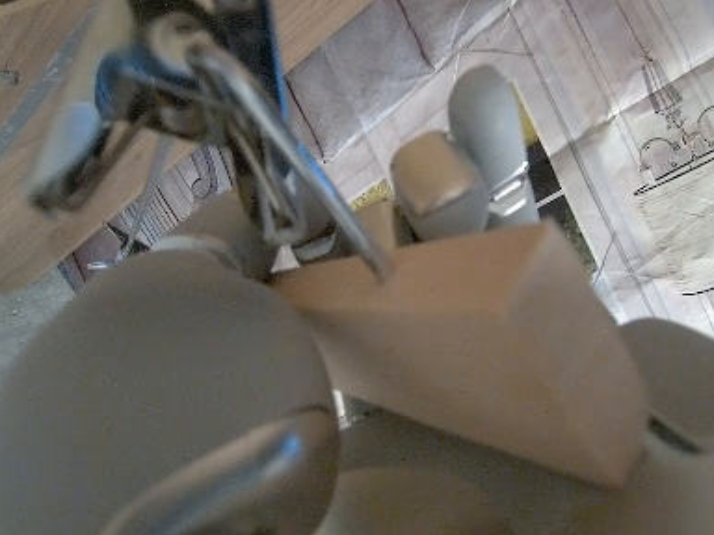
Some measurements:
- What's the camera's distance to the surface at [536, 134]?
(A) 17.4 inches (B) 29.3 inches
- A
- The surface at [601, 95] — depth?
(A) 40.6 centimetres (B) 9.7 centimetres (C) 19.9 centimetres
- A
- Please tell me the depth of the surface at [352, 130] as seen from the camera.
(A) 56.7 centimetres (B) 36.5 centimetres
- A
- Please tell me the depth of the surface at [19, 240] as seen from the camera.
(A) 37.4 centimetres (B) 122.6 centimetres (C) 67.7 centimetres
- C
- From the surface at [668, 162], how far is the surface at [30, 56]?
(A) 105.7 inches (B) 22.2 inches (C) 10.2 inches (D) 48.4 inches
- B
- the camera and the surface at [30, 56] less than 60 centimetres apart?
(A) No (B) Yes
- B
